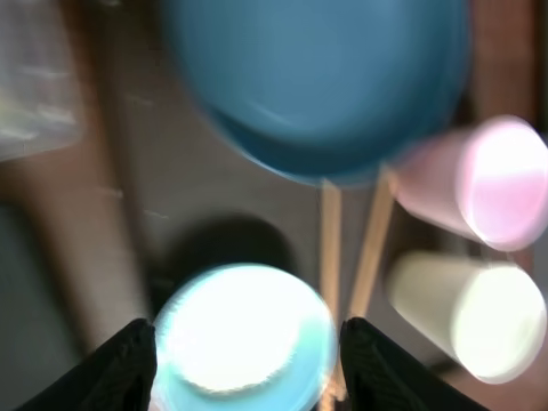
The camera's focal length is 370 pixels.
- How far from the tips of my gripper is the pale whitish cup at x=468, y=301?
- Roughly 20.9cm
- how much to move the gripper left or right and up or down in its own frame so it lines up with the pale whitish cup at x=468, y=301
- 14.7cm to the right, 9.0cm down
